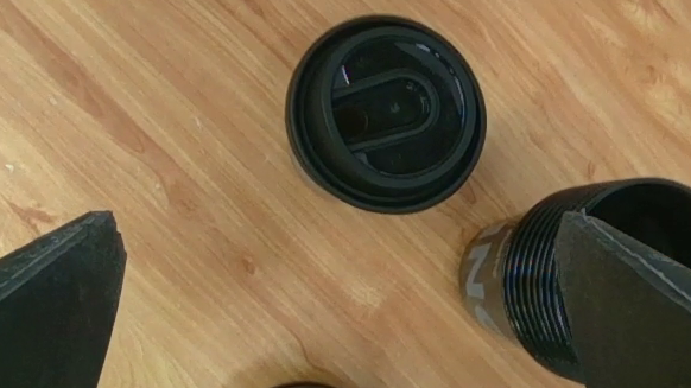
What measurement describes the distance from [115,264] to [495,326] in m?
0.267

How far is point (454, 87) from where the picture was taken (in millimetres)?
330

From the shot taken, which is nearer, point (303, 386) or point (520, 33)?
point (303, 386)

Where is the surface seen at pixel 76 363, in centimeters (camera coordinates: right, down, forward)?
(-4.4, 2.8, 12.7)

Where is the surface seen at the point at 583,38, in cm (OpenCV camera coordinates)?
(14.7, -9.6, 46.7)

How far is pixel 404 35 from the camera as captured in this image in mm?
327

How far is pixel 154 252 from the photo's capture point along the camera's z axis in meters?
0.400

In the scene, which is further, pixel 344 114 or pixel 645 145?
pixel 645 145

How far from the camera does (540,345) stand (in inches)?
12.92

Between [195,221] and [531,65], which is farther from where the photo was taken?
[531,65]

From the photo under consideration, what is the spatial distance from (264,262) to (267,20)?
0.134 metres

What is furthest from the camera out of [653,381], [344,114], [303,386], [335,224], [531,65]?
[531,65]

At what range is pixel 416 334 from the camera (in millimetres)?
428

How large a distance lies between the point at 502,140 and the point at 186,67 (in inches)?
7.32

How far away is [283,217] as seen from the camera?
41.6cm

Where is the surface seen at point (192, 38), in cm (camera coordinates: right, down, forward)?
(-8.3, -8.5, 41.3)

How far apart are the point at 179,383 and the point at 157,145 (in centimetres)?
12.4

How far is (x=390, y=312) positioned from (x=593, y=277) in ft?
0.973

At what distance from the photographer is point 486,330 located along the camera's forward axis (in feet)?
1.436

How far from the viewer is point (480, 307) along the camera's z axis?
38.9 centimetres

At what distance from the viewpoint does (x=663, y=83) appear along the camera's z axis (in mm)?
477

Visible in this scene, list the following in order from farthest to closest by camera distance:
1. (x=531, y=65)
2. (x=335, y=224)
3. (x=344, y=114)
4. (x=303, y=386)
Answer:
1. (x=531, y=65)
2. (x=335, y=224)
3. (x=303, y=386)
4. (x=344, y=114)
